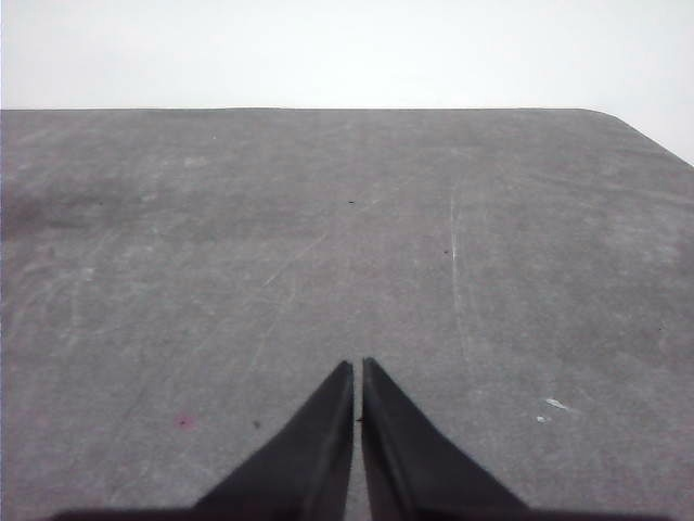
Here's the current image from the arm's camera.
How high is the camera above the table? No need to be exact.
It's 0.21 m up.

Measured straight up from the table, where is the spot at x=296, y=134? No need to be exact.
Its height is 0.00 m.

